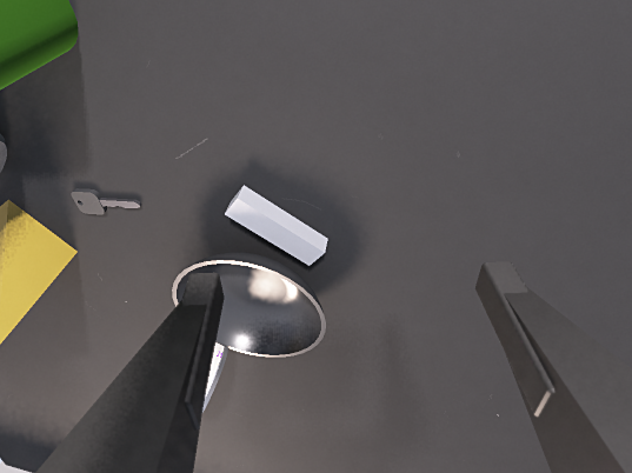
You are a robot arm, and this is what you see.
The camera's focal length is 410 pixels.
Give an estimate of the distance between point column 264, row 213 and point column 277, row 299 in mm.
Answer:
93 millimetres.
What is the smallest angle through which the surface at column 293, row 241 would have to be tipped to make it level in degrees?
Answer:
1°.
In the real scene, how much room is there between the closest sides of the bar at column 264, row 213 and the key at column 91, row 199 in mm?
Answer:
64 millimetres.
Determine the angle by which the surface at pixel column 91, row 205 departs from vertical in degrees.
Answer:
90°.
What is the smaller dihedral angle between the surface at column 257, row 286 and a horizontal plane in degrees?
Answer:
0°.
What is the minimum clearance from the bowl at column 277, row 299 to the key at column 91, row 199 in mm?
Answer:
51 millimetres.
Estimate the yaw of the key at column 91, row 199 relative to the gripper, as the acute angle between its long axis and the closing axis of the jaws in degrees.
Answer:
3°.
